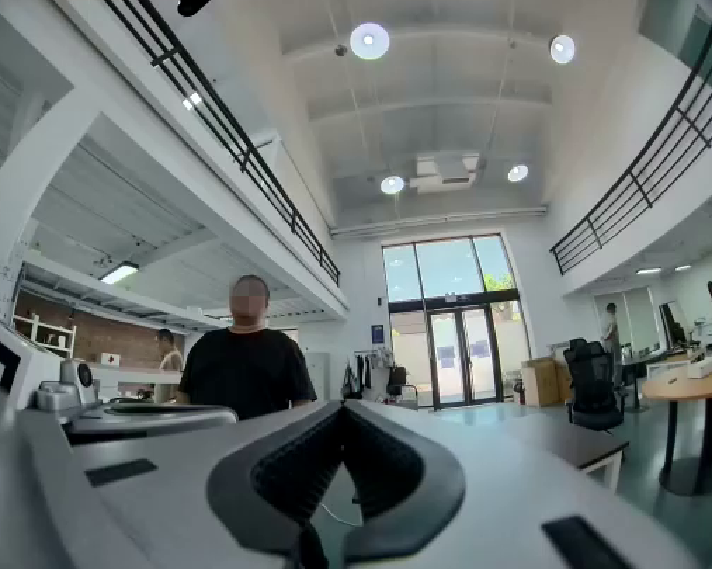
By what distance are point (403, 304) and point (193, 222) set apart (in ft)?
15.966

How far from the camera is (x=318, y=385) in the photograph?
445.6cm

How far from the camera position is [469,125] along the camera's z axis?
416.2 cm

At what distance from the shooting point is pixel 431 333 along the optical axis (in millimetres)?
5186

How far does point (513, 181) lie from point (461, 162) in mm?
2719

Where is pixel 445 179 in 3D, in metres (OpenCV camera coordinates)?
(1.932, -2.262, 4.162)

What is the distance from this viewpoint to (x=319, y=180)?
485.6cm

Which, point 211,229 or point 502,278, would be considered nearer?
point 211,229

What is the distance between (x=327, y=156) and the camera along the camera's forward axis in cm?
479.9

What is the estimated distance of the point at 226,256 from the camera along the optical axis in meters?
2.570

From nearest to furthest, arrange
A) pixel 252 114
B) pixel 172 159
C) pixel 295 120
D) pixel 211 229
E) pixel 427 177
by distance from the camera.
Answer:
pixel 172 159, pixel 211 229, pixel 252 114, pixel 295 120, pixel 427 177

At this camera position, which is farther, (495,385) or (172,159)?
(495,385)

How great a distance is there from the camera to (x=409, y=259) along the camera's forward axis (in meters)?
5.997

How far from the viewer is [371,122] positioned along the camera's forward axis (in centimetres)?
419.5

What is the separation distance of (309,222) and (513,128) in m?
5.630

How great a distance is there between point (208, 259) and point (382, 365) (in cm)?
392.5

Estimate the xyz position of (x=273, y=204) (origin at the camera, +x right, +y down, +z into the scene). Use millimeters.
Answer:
(-1228, -1212, 2953)

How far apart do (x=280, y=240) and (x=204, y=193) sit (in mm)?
1139

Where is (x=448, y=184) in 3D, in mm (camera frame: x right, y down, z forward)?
(2362, -2541, 4956)

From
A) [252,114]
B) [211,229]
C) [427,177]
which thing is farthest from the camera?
[427,177]

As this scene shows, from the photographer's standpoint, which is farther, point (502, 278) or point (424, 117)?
point (502, 278)

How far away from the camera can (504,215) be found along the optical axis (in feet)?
17.555

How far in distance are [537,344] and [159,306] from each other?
6826mm
